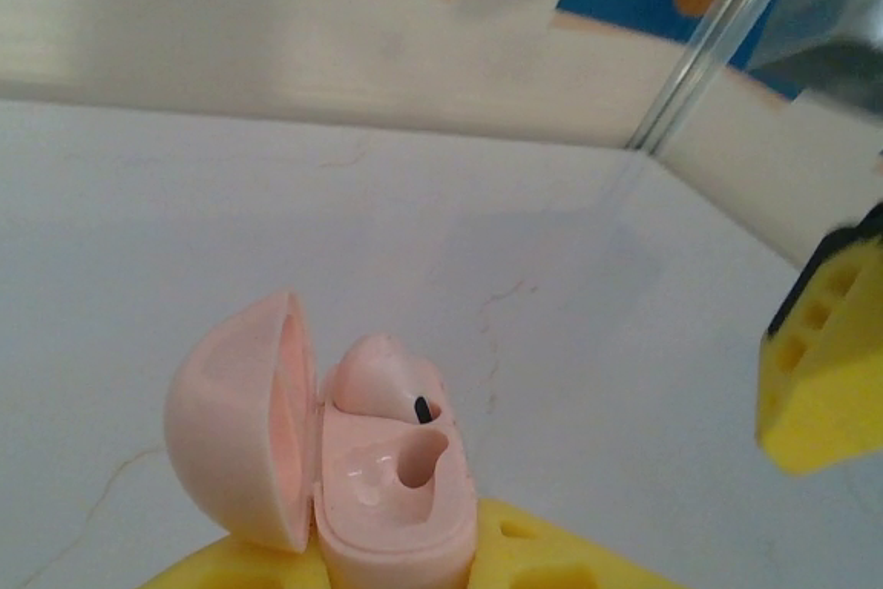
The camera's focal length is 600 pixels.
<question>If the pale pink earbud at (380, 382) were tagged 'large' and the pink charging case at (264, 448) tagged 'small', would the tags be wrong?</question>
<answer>Yes.</answer>
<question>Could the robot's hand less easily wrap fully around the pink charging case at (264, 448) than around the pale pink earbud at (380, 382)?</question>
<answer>Yes.</answer>
